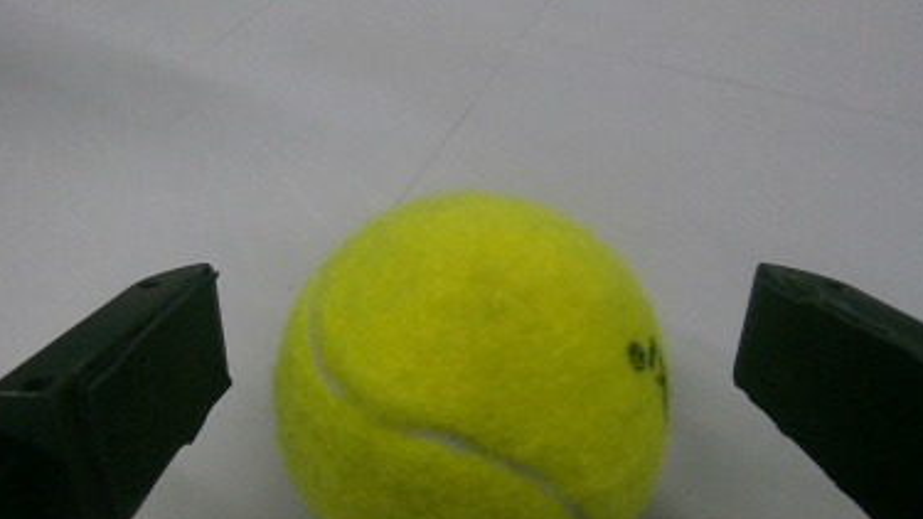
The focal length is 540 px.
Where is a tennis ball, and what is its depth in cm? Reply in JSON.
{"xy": [471, 372], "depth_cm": 6.4}
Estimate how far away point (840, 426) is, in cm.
7.4
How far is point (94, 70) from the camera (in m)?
0.218
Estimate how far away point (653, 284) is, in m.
0.148
